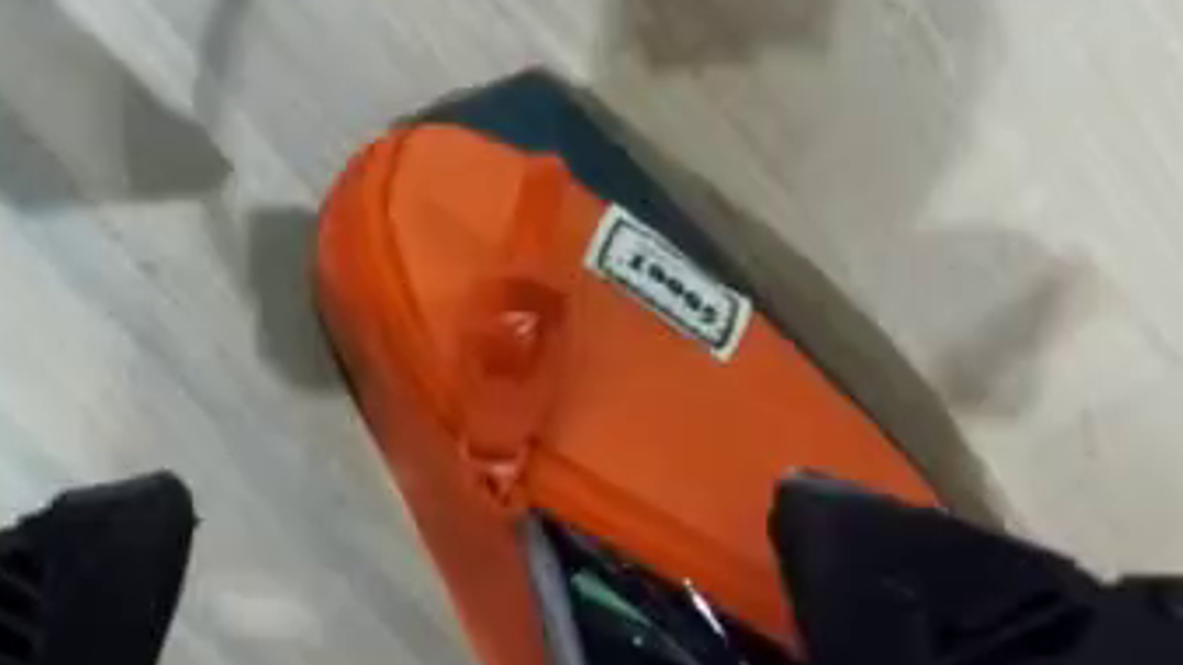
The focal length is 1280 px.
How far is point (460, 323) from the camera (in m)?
0.232
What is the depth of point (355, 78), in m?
0.300
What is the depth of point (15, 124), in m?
0.315
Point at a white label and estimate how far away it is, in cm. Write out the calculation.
Location: (635, 257)
Endpoints: (597, 232), (740, 332)
Size in the image = √((740 − 597)² + (332 − 232)²) = 174 px
Actual size ≈ 3.7 cm
Distance = focal length × actual size ÷ size in the image = 1280 × 3.7 ÷ 174 = 27.2 cm
